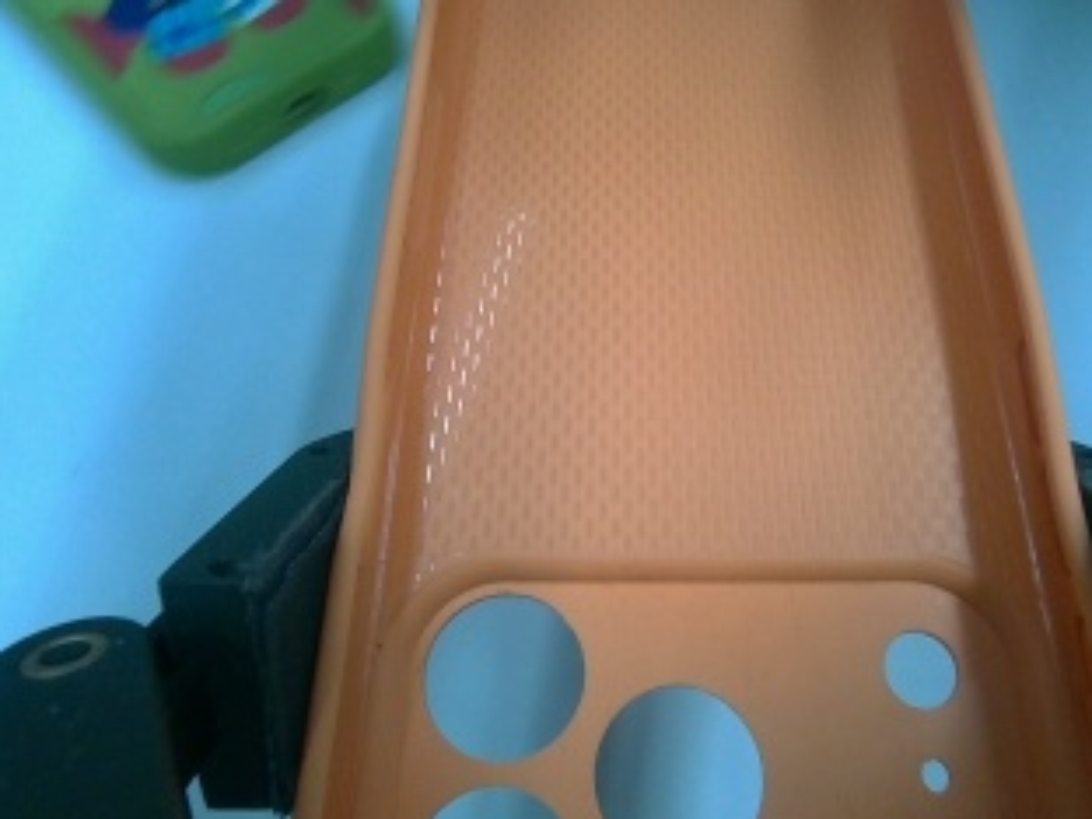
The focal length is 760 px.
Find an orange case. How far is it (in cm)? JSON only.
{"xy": [712, 432], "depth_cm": 9.4}
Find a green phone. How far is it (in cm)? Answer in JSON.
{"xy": [211, 75], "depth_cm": 19.0}
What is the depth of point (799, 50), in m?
0.136
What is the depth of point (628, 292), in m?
0.103
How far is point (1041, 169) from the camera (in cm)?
21.7
